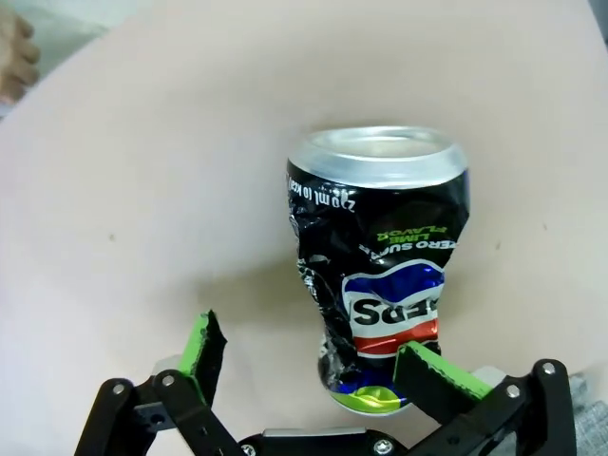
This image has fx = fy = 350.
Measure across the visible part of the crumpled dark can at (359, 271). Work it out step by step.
Actual size ≈ 5.0 cm
Endpoints: (300, 273), (444, 269)
Apparent size = √((444 - 300)² + (273 - 269)²) = 144 px
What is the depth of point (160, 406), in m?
0.09
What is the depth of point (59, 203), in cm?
14.1
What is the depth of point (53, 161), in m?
0.14
